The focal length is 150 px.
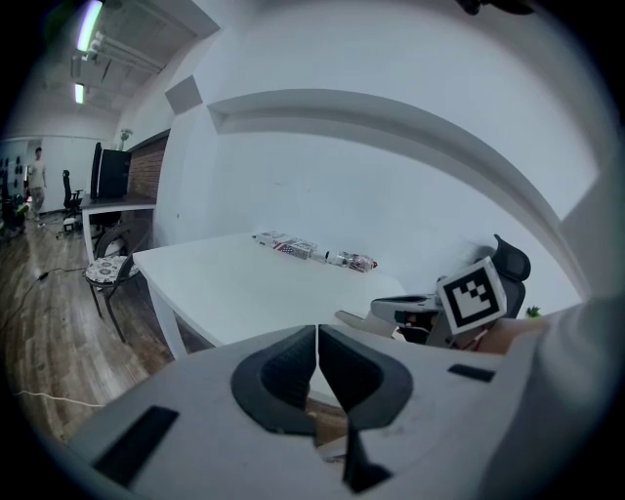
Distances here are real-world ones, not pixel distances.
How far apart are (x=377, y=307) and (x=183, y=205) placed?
1.14 m

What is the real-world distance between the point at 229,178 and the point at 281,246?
0.62m

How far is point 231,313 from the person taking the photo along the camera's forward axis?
23.2cm

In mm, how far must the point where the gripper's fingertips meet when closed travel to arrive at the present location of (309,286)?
297

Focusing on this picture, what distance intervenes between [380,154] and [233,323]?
31.46 inches

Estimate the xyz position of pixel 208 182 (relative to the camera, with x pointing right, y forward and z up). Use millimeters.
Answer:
(-728, 844, 470)

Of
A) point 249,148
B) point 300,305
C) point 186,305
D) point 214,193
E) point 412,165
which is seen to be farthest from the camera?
point 214,193

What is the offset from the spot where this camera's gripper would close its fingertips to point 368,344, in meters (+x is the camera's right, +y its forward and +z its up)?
(0.024, -0.037, -0.001)

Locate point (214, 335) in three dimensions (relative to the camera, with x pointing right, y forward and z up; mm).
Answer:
(-149, 178, -129)

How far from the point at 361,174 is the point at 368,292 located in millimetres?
515

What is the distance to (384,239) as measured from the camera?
0.65 meters

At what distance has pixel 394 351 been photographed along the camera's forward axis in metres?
0.06

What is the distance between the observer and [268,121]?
0.67 m

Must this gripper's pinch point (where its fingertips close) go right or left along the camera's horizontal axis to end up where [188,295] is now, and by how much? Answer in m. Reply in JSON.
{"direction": "left", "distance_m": 0.250}

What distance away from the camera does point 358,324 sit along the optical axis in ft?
0.90

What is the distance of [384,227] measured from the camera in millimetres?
638

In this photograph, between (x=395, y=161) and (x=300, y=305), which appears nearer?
(x=300, y=305)

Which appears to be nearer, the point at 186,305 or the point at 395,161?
the point at 186,305

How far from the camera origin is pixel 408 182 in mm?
567

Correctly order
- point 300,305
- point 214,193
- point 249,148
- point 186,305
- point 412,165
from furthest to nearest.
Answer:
1. point 214,193
2. point 249,148
3. point 412,165
4. point 300,305
5. point 186,305

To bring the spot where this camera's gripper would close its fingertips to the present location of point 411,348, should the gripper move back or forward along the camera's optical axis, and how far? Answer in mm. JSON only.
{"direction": "back", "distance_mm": 48}

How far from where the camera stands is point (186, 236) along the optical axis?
825 mm

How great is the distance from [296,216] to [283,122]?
0.54 metres

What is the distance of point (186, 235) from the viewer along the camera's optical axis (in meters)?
0.82

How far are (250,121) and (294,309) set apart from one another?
3.437ft

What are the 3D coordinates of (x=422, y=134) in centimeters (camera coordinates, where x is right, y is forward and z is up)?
(51.6, 49.4, 54.8)
